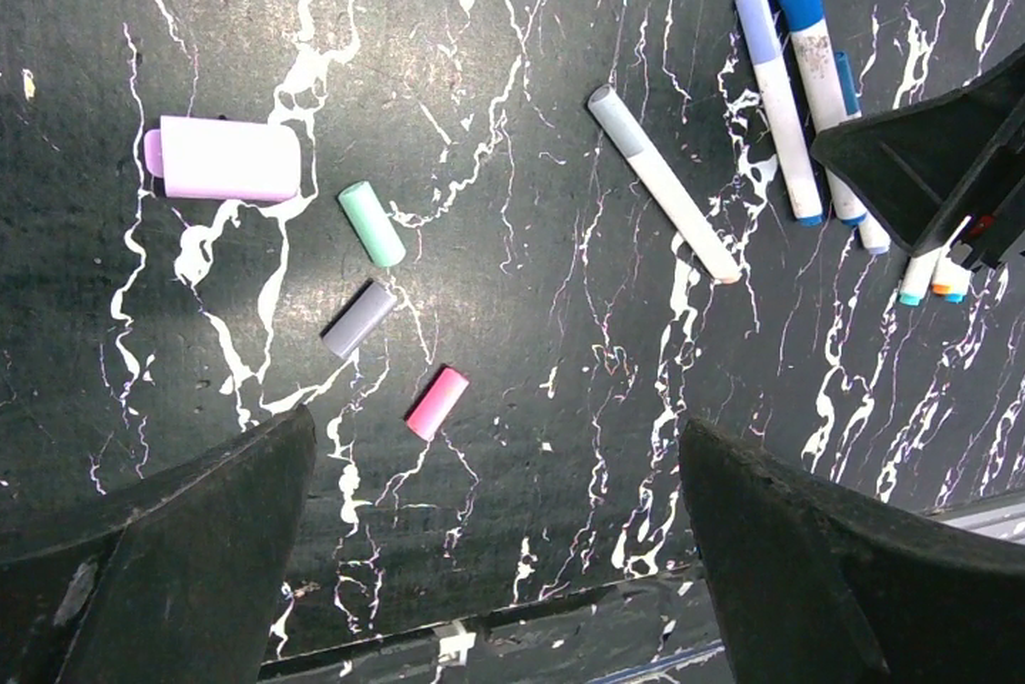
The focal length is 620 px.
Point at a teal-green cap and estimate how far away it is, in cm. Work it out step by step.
Pixel: (359, 200)
Edge pixels: (350, 185), (394, 264)
Size in pixels = √((394 − 350)² + (264 − 185)²) = 90 px
Actual size ≈ 3.2 cm
Distance = focal length × actual size ÷ size in pixels = 620 × 3.2 ÷ 90 = 22.0 cm
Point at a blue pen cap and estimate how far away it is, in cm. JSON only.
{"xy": [842, 56], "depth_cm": 29.7}
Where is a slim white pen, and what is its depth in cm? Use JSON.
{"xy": [607, 106], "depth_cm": 24.7}
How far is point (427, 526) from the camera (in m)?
0.289
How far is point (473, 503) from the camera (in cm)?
29.7
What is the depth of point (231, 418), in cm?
23.1
